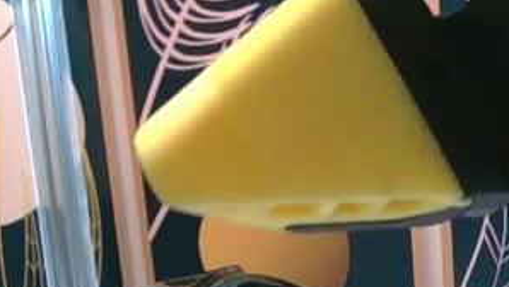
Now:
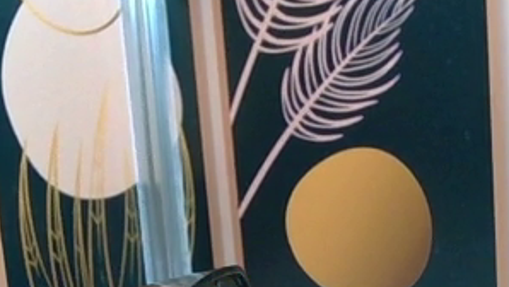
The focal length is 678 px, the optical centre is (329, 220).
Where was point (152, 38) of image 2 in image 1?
[50, 52]
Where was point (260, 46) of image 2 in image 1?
[167, 63]
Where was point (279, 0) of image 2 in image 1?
[186, 16]
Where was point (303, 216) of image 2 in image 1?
[216, 239]
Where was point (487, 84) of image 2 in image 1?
hidden
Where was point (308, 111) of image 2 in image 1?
hidden
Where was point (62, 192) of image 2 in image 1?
out of view
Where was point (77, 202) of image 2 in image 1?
out of view
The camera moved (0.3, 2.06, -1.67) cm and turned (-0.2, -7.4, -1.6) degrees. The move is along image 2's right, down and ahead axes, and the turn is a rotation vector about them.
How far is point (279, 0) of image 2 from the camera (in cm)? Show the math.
In image 1: (186, 16)
Lens distortion: small
Corrected for the turn = (186, 16) rotated by (0.2, 7.4, 1.6) degrees = (281, 14)
Parallax in y = 14 - 0 = 14 px
Pixels from centre = 14 - 220 = -206 px
Depth = (focal length * move down - pixels from centre * move ahead) / parallax = (678 * 2.06 - (-206) * (-1.67)) / 14 = (1396.68 - 344.02) / 14 = 1052.66 / 14 = 75.2 cm
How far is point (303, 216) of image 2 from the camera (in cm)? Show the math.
In image 1: (216, 239)
Lens distortion: small
Corrected for the turn = (216, 239) rotated by (0.2, 7.4, 1.6) degrees = (304, 234)
Parallax in y = 234 - 216 = 18 px
Pixels from centre = 234 - 220 = 14 px
Depth = (focal length * move down - pixels from centre * move ahead) / parallax = (678 * 2.06 - 14 * (-1.67)) / 18 = (1396.68 - (-23.38)) / 18 = 1420.06 / 18 = 78.9 cm
